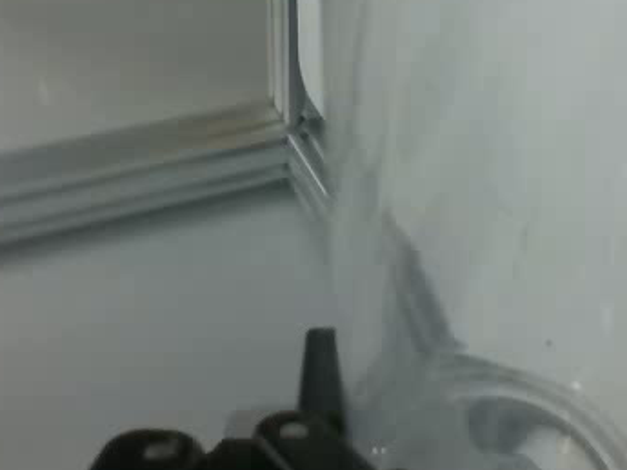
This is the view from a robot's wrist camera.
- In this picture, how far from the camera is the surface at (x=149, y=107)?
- 110.2 cm.
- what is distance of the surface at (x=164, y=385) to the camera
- 82.4 cm.
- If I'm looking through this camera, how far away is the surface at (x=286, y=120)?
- 97.7 cm.
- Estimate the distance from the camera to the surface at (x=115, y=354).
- 84.6 cm.
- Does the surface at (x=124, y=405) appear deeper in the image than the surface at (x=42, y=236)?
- No.
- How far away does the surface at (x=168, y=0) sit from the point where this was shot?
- 124.6 cm.
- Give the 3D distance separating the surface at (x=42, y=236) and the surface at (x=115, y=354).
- 15.1 cm.
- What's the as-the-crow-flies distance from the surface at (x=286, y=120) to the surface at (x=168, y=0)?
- 34.6 cm.
